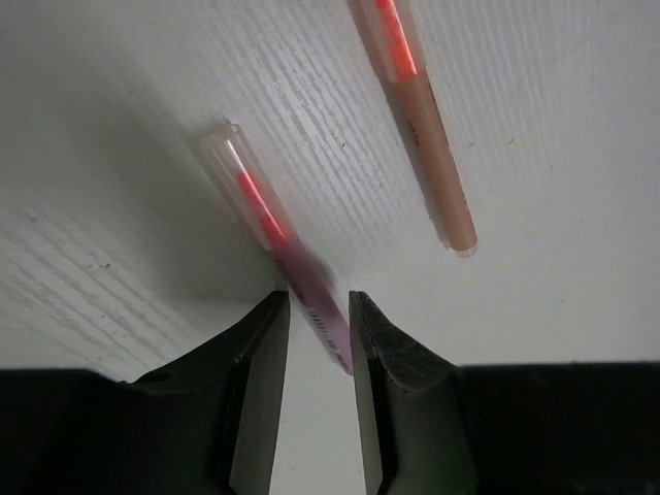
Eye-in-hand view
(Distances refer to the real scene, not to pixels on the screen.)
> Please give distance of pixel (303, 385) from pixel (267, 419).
7.2 centimetres
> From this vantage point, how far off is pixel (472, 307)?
20.0 centimetres
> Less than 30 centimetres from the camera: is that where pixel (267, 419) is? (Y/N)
Y
